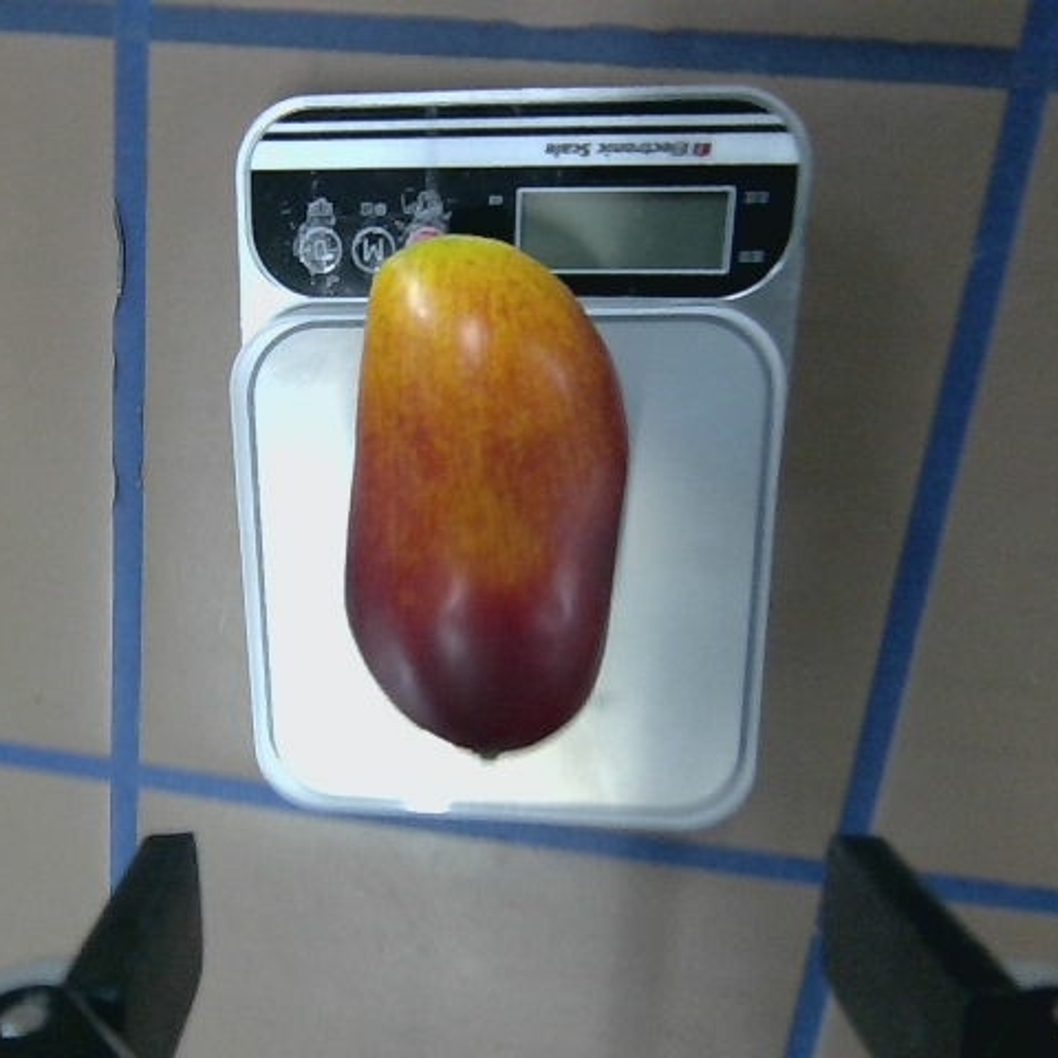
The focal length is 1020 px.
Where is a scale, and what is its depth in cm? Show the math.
Pixel: (655, 197)
Opposite edges: (508, 818), (524, 91)
Size in the image = √((524 - 508)² + (818 - 91)²) = 727 px
Physical size ≈ 19.7 cm
Depth = focal length × physical size / size in the image = 1020 × 19.7 / 727 = 27.6 cm
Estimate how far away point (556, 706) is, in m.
0.216
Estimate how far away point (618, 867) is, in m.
0.331
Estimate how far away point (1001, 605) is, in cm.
29.7
